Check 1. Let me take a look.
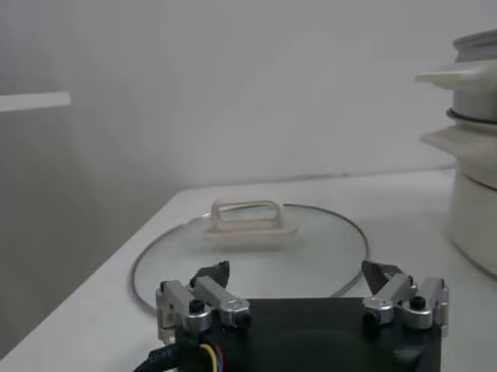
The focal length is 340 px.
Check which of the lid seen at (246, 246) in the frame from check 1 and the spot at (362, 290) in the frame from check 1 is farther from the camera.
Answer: lid seen at (246, 246) in the frame from check 1
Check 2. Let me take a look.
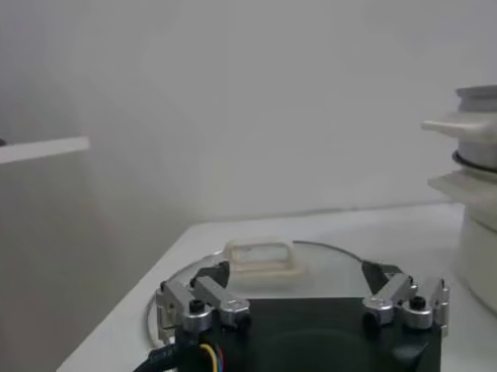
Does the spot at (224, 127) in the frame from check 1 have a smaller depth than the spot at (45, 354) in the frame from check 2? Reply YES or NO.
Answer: YES.
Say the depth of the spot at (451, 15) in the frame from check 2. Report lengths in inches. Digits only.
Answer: 22.2
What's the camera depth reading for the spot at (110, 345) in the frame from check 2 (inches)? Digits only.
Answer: 14.3
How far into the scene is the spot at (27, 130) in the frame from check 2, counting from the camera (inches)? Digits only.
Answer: 30.2
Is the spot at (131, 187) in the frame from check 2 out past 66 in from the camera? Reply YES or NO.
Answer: NO.
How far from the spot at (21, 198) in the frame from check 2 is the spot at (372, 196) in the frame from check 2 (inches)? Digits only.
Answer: 31.3
